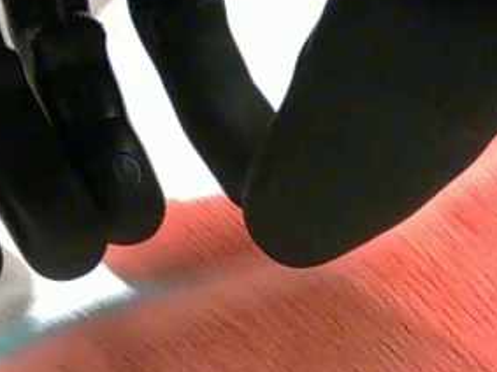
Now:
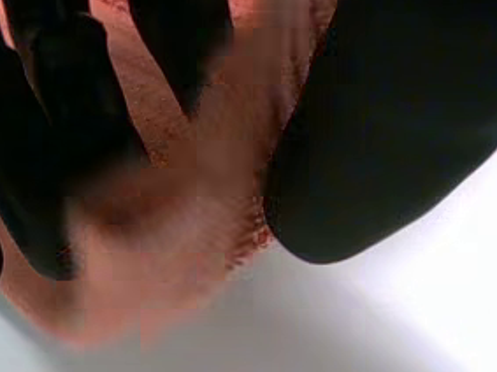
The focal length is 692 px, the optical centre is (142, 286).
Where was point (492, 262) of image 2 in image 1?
out of view
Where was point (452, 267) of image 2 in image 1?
out of view
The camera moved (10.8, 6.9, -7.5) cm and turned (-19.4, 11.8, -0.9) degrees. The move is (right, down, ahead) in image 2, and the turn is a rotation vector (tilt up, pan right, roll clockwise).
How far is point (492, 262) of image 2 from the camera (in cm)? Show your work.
Same point in image 1: out of view, so can't triangulate
Estimated depth ~ 20.9 cm
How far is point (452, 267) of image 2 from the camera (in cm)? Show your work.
Same point in image 1: out of view, so can't triangulate
Estimated depth ~ 21.1 cm
